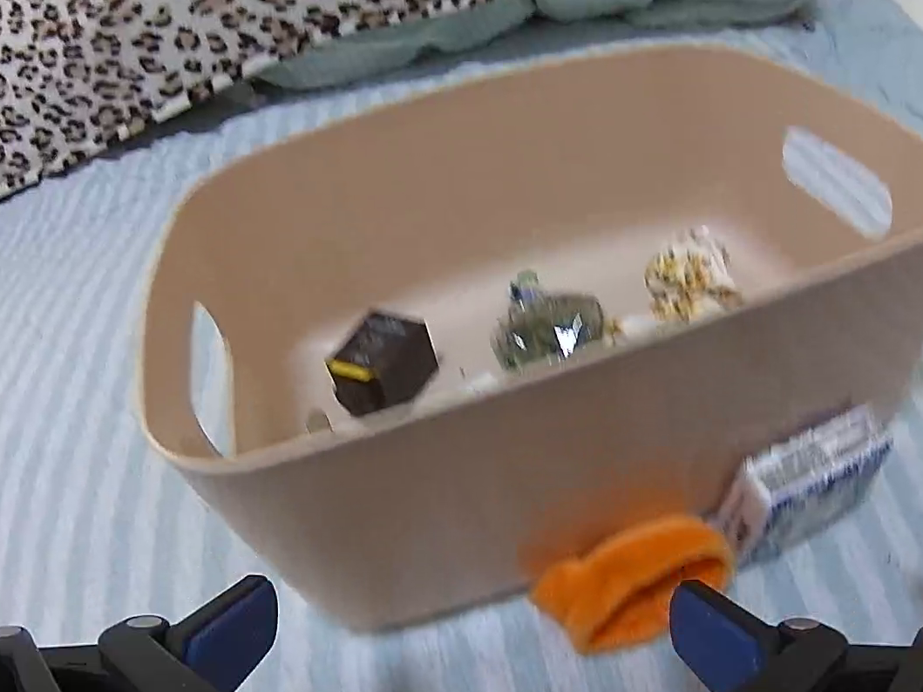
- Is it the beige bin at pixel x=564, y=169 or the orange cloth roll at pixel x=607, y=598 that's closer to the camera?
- The orange cloth roll
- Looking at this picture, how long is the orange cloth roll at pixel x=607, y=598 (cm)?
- 5.9cm
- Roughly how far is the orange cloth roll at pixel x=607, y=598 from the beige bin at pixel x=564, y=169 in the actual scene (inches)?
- 8.9in
